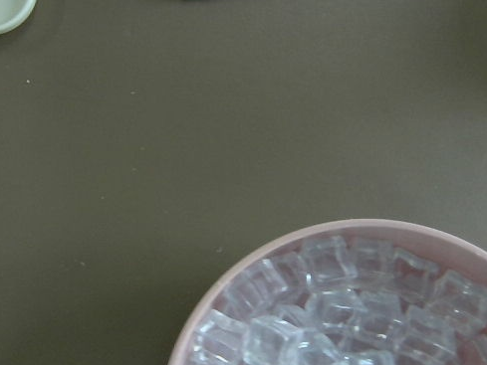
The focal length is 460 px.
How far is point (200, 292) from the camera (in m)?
0.313
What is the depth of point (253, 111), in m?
0.320
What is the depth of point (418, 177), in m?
0.313
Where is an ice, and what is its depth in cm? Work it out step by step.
Pixel: (461, 301)
Endpoints: (450, 323), (472, 281)
Span in pixels = √((472 - 450)² + (323 - 281)²) = 47 px
Real span ≈ 2.5 cm
Depth = focal length · real span / span in pixels = 460 · 2.5 / 47 = 24.5 cm
